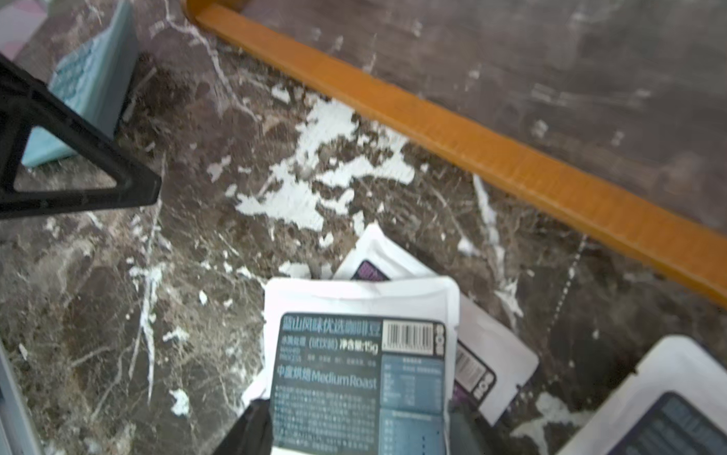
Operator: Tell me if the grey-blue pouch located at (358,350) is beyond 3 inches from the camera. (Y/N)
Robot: Y
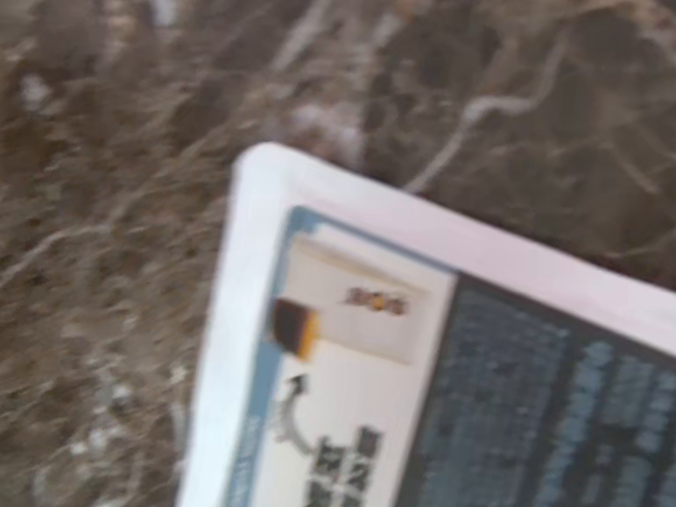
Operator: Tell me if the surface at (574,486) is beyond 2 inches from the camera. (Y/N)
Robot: Y
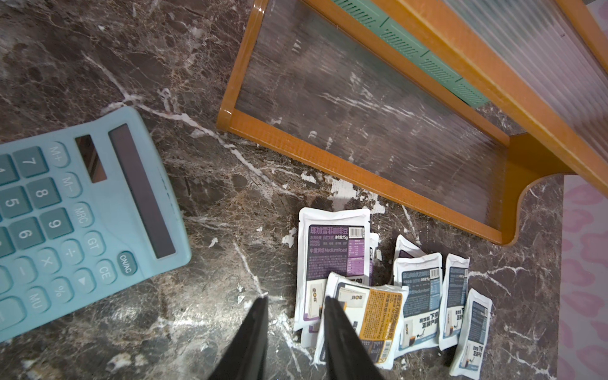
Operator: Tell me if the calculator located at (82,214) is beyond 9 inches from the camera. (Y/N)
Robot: N
